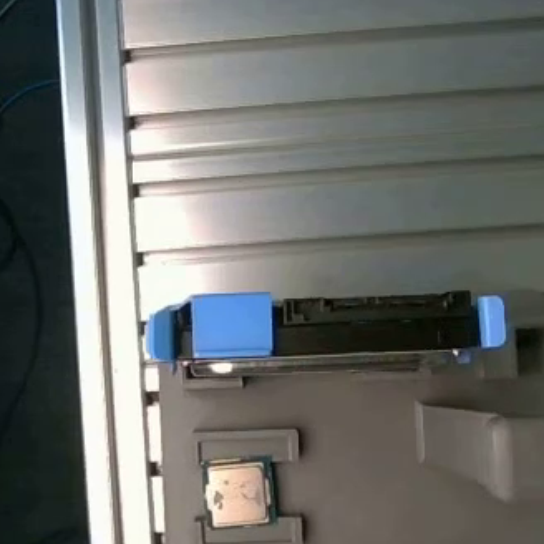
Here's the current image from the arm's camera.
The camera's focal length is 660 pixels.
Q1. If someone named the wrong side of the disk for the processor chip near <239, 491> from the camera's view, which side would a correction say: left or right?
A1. Left.

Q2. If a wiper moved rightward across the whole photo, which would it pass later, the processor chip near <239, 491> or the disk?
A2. The disk.

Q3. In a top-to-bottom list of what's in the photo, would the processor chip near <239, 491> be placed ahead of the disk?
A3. No.

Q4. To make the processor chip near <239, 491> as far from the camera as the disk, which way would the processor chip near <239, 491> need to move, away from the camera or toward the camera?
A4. Toward the camera.

